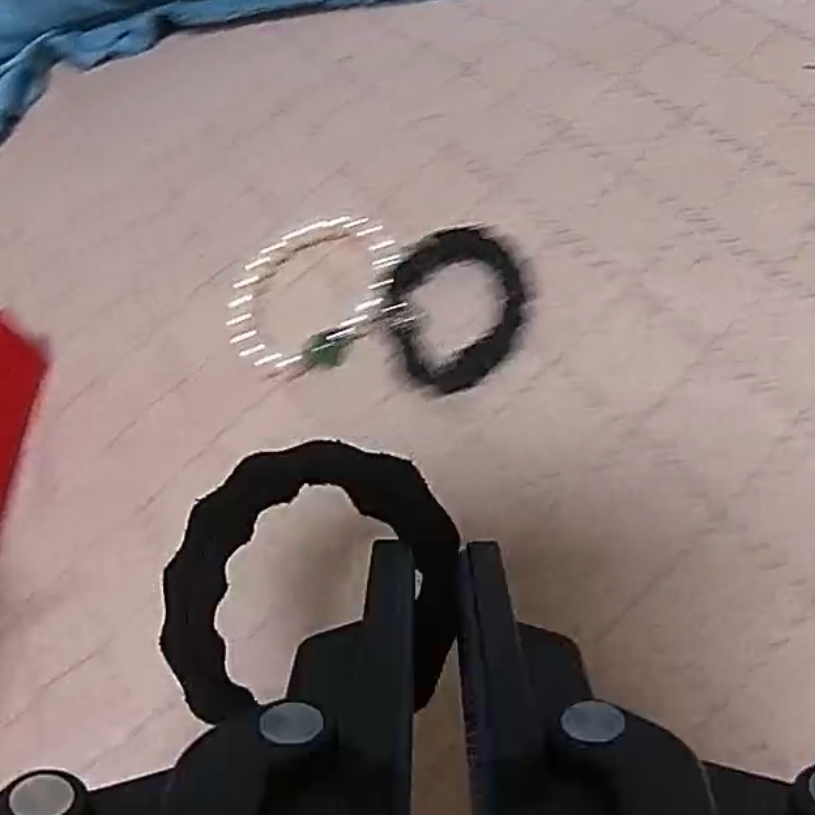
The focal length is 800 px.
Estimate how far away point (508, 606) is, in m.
0.101
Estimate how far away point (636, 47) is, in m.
0.305
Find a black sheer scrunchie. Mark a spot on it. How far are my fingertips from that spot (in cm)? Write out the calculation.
Where the fingertips would meet: pixel (428, 576), depth ≈ 12.9 cm
Black sheer scrunchie: pixel (452, 247), depth ≈ 26.7 cm
Ahead = object depth - fingertip depth = 26.7 - 12.9 = 13.8 cm
Right of the fingertips ≈ 0.9 cm
Down from the fingertips ≈ -7.3 cm
Distance = √(ahead² + right² + down²) = √(13.8² + 0.9² + (-7.3)²) = 15.6 cm
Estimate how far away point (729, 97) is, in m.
0.271
